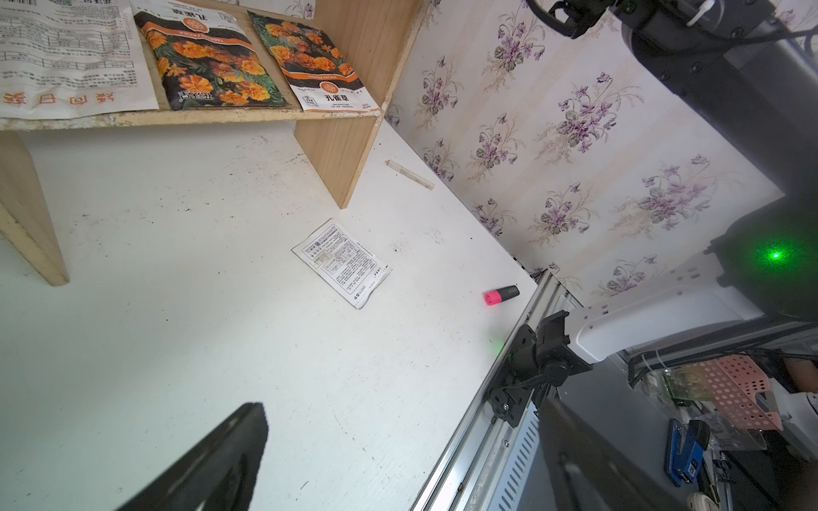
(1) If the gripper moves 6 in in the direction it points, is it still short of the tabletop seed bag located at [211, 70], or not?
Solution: yes
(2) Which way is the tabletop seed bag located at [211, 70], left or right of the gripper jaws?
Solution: left
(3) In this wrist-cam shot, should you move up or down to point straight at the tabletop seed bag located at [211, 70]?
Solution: up
